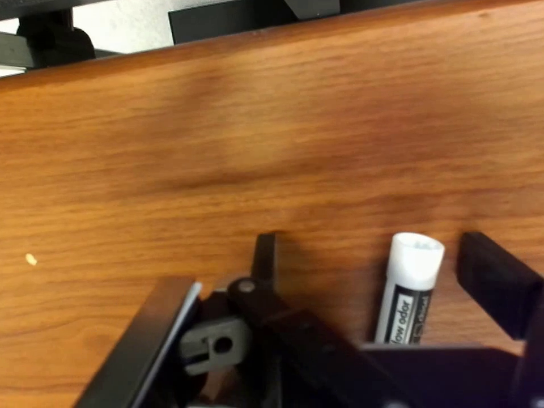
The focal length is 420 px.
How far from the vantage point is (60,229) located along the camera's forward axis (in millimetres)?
191

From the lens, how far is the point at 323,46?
0.15 meters

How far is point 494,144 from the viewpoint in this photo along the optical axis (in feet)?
0.48

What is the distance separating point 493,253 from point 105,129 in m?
0.15

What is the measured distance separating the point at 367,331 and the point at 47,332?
15.4 centimetres

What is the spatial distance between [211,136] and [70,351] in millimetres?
132

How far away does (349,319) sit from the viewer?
17.8 centimetres

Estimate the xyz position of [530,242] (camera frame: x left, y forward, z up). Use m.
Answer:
(-0.100, 0.155, -0.015)

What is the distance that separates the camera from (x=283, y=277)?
0.583 ft

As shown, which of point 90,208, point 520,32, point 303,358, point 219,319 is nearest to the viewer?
point 303,358

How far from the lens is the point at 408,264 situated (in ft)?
0.50

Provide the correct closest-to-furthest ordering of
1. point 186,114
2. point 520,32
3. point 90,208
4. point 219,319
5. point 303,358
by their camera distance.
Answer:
point 303,358 → point 219,319 → point 520,32 → point 186,114 → point 90,208

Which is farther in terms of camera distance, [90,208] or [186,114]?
[90,208]

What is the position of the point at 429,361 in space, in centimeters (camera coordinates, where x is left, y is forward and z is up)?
(-3.4, 8.7, -3.4)

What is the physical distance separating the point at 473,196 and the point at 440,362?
0.09 metres

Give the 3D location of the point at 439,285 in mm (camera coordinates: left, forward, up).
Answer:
(-68, 166, -34)

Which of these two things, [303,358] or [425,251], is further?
[425,251]

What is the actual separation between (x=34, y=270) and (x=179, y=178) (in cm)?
8.7

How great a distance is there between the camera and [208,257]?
7.15 inches

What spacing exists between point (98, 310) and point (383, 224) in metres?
0.14

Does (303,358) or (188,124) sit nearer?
(303,358)

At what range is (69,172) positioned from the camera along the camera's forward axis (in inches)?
7.14

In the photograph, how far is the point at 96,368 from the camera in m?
0.21
